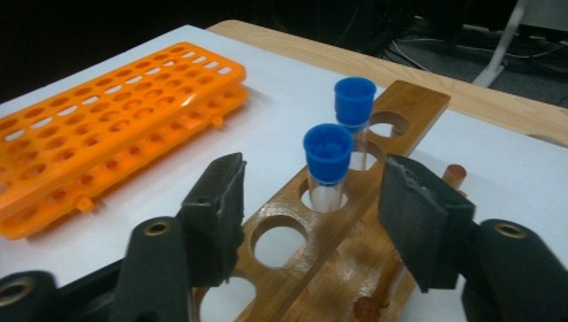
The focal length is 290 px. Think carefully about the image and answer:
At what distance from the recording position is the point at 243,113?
1.065 ft

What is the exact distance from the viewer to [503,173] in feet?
0.772

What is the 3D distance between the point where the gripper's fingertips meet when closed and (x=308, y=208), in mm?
20

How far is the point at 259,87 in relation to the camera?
0.359m

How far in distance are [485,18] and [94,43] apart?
2.035 meters

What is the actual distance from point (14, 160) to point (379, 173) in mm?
271

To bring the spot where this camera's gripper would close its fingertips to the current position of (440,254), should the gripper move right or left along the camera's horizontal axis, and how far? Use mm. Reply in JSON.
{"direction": "right", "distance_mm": 28}

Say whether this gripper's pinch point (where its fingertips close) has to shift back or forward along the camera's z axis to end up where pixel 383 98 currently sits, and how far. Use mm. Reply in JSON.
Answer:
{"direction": "forward", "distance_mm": 65}

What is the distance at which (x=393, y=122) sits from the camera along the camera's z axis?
170 mm

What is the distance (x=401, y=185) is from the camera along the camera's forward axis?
0.083 metres

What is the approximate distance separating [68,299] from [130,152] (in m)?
0.231

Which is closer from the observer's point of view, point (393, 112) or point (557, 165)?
point (393, 112)

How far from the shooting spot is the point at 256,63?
1.318 ft

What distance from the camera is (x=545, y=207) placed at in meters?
0.211

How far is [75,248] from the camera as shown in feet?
0.726

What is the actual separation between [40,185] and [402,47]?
6.197ft

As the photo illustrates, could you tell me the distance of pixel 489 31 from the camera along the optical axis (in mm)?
1757

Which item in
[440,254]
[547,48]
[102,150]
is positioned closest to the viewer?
[440,254]

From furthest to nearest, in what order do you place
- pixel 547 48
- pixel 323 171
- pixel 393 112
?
1. pixel 547 48
2. pixel 393 112
3. pixel 323 171

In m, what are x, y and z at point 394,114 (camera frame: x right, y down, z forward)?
(0.064, -0.026, 0.167)

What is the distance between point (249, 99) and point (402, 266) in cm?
26.7

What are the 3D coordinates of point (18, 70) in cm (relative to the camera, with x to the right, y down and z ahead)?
(-73.6, -25.0, 80.3)

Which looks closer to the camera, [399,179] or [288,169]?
[399,179]

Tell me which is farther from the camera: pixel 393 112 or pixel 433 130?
pixel 433 130

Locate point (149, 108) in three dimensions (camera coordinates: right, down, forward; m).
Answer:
(-0.121, -0.047, 0.263)

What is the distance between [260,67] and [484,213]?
0.302 m

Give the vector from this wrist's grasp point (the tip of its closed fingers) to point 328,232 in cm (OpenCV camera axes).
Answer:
(1.0, 2.3, 0.6)
